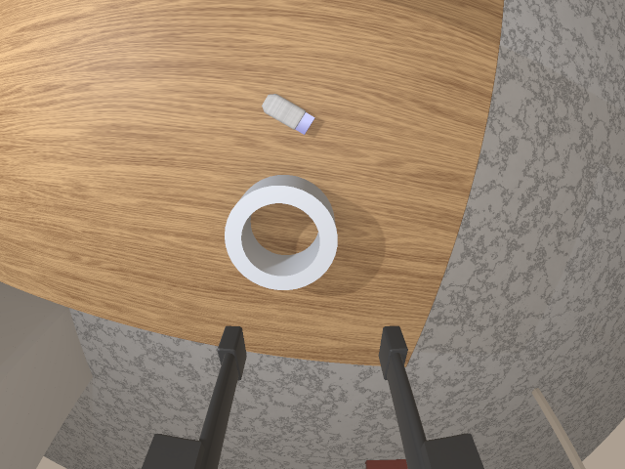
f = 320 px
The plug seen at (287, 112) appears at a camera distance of 11.4 inches.
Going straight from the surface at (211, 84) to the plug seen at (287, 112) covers 3.4 inches.
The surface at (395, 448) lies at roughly 72.4 inches from the camera.
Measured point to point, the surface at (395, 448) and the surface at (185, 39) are 96.0 inches apart.
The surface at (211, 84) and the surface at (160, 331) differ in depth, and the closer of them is the surface at (211, 84).
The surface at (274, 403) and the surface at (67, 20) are 72.4 inches apart.
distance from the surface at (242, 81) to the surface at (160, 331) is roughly 13.9 inches
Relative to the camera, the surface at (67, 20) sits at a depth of 9.6 inches.
